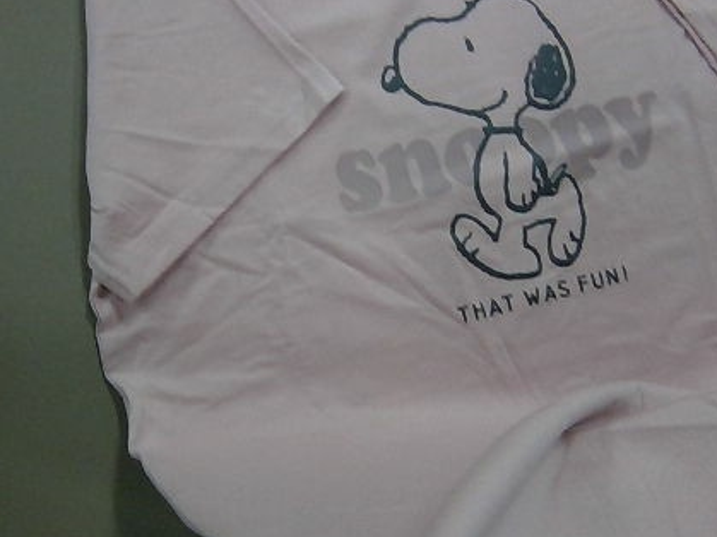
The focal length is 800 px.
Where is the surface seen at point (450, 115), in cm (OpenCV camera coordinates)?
(5.4, -8.9, 47.2)

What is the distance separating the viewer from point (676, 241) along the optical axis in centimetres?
49.4

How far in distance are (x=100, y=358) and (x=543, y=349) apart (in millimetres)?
250

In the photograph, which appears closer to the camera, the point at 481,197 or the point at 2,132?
the point at 2,132

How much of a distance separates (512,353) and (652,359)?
3.51 inches

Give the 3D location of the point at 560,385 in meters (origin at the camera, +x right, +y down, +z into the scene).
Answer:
(0.117, 0.068, 0.465)

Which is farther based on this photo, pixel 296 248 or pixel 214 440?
pixel 296 248

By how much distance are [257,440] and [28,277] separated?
0.148 m

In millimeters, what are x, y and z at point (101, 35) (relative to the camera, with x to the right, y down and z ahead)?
(-140, -127, 431)

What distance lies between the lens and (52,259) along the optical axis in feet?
1.357

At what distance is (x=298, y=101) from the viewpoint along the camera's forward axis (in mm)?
453

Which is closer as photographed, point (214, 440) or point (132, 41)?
point (214, 440)

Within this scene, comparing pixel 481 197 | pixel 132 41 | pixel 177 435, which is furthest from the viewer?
pixel 481 197

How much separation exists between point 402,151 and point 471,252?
2.77 inches

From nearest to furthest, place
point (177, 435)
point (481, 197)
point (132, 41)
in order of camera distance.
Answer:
point (177, 435) < point (132, 41) < point (481, 197)

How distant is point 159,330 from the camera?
16.38 inches

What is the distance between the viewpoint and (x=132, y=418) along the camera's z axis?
40.6 cm

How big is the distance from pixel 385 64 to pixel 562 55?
111 millimetres

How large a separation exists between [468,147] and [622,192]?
0.100 m

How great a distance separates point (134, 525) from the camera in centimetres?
40.6

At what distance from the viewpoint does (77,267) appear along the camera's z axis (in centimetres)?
41.6

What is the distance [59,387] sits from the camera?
0.406 metres

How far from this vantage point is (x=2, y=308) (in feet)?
1.329
